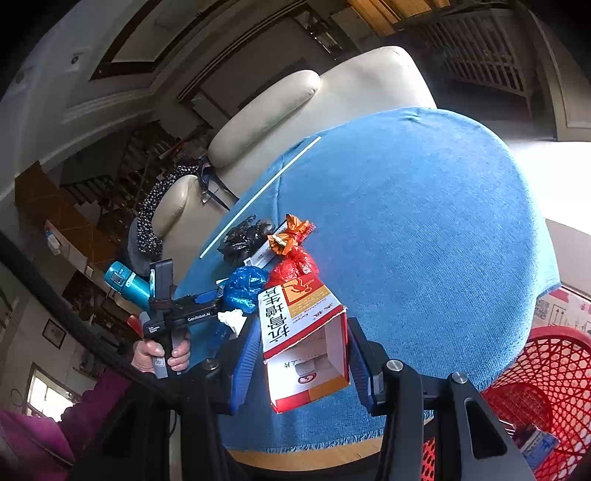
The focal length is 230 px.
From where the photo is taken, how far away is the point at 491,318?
0.419ft

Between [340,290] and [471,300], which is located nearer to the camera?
[471,300]

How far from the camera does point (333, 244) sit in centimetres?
31.2

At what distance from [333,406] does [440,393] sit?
5.49 inches

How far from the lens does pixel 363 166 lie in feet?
1.269

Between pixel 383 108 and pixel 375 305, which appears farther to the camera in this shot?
pixel 383 108

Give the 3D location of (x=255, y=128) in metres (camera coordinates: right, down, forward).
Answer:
(-0.156, -0.461, 0.699)

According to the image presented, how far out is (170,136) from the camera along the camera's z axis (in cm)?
351.8

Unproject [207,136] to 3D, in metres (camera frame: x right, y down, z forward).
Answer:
(-1.643, -2.179, 3.375)

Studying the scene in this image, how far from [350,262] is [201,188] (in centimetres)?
84.4

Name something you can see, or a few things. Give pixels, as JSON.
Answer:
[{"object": "open red-and-white carton", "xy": [305, 337]}, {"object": "red mesh waste basket", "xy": [543, 389]}]

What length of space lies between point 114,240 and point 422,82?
3.185m

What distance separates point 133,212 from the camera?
7.834 feet

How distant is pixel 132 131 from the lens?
9.066ft

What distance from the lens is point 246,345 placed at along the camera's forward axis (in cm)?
9.2

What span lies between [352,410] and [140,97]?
4.567 meters

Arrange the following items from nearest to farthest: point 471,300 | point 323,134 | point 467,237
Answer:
point 471,300
point 467,237
point 323,134

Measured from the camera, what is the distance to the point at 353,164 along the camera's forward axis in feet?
1.368
